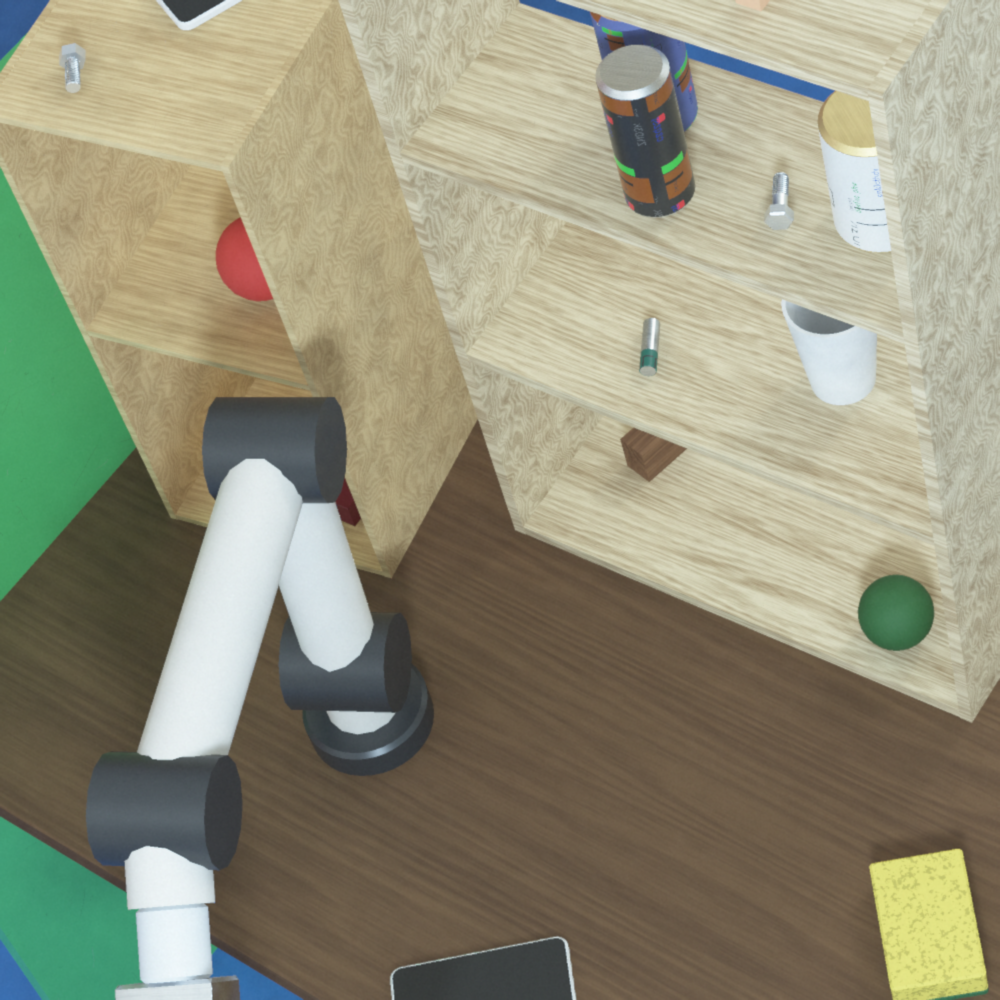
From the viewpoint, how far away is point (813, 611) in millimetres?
2616

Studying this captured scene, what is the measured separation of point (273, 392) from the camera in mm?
2888

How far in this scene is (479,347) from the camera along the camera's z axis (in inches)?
99.89

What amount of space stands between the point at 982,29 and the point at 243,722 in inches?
38.74

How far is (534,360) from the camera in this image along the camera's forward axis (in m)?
2.52

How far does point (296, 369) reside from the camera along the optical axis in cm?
253.8

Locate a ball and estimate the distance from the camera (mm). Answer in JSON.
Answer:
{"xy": [896, 612], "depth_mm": 2529}

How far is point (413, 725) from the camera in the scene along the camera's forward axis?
260.2 centimetres

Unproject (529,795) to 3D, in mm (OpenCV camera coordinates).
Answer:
(25, 249, 2577)

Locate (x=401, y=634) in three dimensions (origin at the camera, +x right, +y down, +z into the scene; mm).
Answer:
(-83, 113, 2572)

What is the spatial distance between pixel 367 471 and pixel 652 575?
26.5 centimetres

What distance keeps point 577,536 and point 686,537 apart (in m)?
0.10

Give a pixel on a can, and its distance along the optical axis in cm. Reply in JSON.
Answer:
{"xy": [645, 130], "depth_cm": 217.0}

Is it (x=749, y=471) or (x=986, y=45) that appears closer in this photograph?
(x=986, y=45)

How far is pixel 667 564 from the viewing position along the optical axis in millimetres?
2676

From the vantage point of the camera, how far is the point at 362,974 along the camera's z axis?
8.227ft

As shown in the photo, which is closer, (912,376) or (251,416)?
(912,376)

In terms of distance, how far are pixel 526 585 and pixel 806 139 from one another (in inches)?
23.39

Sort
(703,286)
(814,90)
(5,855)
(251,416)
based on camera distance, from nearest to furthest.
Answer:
(251,416) < (703,286) < (5,855) < (814,90)
